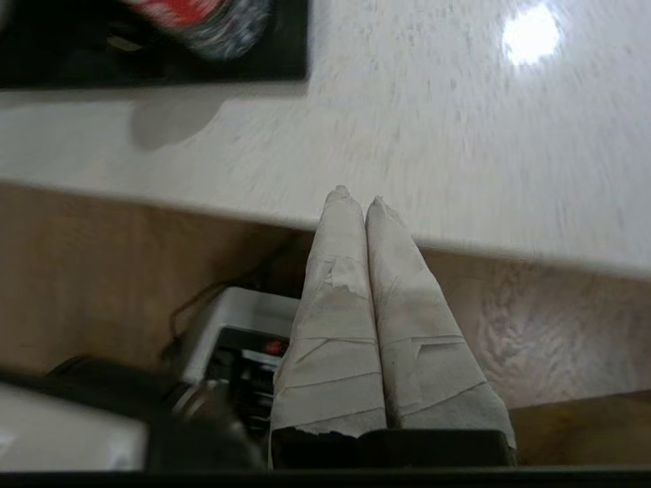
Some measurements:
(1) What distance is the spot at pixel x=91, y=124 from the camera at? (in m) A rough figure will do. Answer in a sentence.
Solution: Along the camera's viewing axis, the spot at pixel x=91, y=124 is 0.32 meters out.
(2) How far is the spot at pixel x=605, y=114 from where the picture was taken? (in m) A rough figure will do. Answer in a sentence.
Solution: The distance from the camera to the spot at pixel x=605, y=114 is 0.24 meters.
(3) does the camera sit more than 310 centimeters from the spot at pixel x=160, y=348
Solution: no
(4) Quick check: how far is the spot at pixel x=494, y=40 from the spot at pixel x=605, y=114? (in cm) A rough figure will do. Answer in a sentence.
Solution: The straight-line distance between the spot at pixel x=494, y=40 and the spot at pixel x=605, y=114 is 7 centimeters.
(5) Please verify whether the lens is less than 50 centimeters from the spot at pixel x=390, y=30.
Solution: yes
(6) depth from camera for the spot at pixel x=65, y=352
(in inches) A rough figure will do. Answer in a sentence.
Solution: Relative to the camera, the spot at pixel x=65, y=352 sits at a depth of 58 inches.
